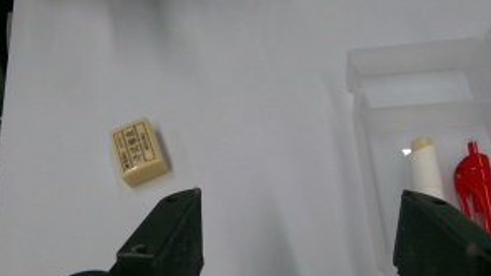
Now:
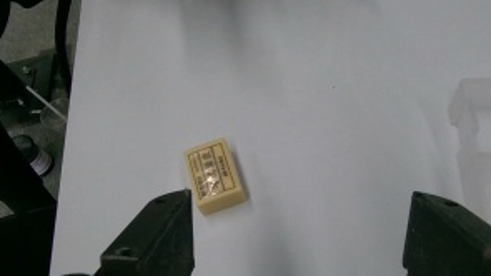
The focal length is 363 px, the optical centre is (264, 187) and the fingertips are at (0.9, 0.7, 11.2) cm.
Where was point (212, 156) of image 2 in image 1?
[135, 134]
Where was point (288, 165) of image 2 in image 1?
[206, 137]
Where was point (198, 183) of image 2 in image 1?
[122, 158]
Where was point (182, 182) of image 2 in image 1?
[111, 160]
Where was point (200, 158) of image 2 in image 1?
[124, 136]
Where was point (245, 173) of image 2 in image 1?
[168, 148]
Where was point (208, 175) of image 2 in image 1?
[131, 150]
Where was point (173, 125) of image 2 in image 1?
[102, 111]
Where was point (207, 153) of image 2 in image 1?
[130, 131]
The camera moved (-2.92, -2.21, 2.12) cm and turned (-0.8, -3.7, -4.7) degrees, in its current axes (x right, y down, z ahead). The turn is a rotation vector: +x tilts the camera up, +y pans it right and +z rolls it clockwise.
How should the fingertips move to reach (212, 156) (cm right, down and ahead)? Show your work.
In image 1: (135, 134)
Lens distortion: small
Without the rotation = (135, 134) rotated by (0.8, 3.7, 4.7) degrees = (165, 121)
Disparity in x = 165 - 212 = -47 px
Pixels from centre = 165 - 264 = -99 px
Depth = (focal length · move right - pixels from centre · move ahead) / disparity = (363 · (-2.92) - (-99) · 2.12) / (-47) = (-1059.96 - (-209.88)) / (-47) = -850.08 / (-47) = 18.1 cm
Right of the camera = (x - centre x) · depth / focal length = (212 - 264) · 18.1 / 363 = -2.6 cm
Down from the camera = (y - centre y) · depth / focal length = (156 - 187) · 18.1 / 363 = -1.5 cm
From the fingertips = (right, down, depth) - fingertips = (-2.6, -1.5, 18.1) - (0.9, 0.7, 11.2) = (-3.5, -2.2, 6.9) cm
If I closed now, would that point be between the fingertips? no
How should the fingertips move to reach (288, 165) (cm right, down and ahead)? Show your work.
In image 1: (206, 137)
Lens distortion: small
Without the rotation = (206, 137) rotated by (0.8, 3.7, 4.7) degrees = (234, 129)
Disparity in x = 234 - 288 = -54 px
Pixels from centre = 234 - 264 = -30 px
Depth = (focal length · move right - pixels from centre · move ahead) / disparity = (363 · (-2.92) - (-30) · 2.12) / (-54) = (-1059.96 - (-63.6)) / (-54) = -996.36 / (-54) = 18.5 cm
Right of the camera = (x - centre x) · depth / focal length = (288 - 264) · 18.5 / 363 = 1.2 cm
Down from the camera = (y - centre y) · depth / focal length = (165 - 187) · 18.5 / 363 = -1.1 cm
From the fingertips = (right, down, depth) - fingertips = (1.2, -1.1, 18.5) - (0.9, 0.7, 11.2) = (0.3, -1.8, 7.3) cm
If I closed now, would that point be between the fingertips? no
